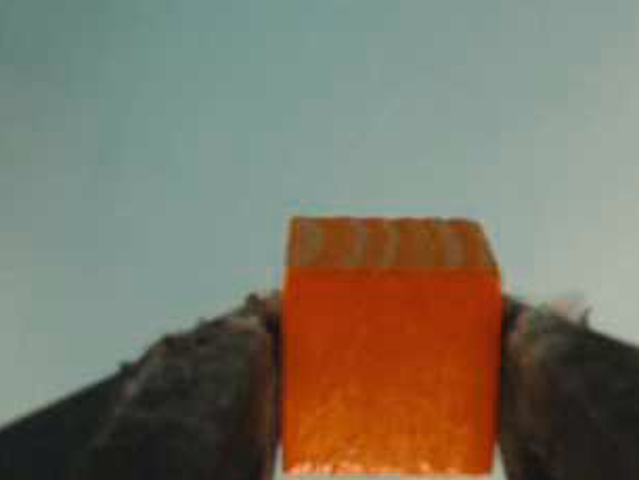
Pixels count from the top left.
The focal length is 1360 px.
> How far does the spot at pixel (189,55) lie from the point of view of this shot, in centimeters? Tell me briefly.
I'd say 32.7 centimetres.
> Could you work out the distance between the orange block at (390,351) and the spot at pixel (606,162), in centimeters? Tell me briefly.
Around 19.7 centimetres.
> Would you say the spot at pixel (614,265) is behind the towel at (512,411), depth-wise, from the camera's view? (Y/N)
I can't spot any towel.
